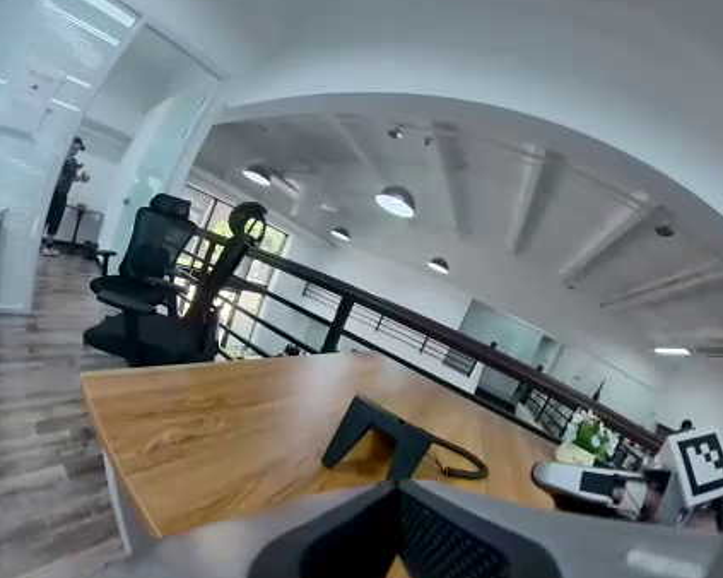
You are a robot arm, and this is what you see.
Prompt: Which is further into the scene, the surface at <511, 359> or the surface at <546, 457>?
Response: the surface at <511, 359>

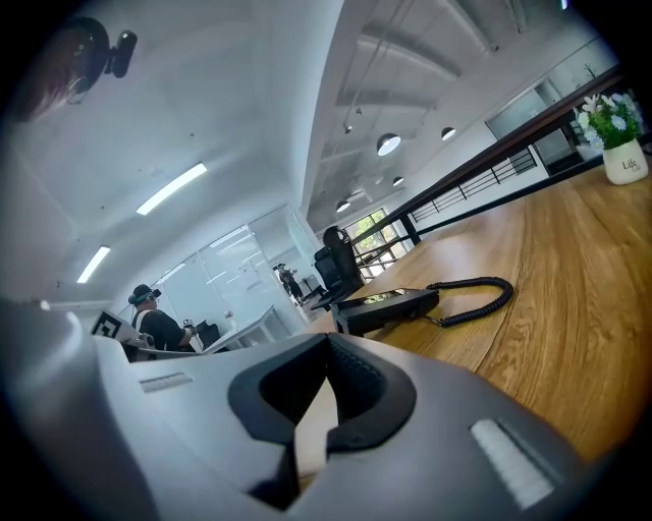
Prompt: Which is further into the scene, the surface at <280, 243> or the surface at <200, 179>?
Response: the surface at <280, 243>

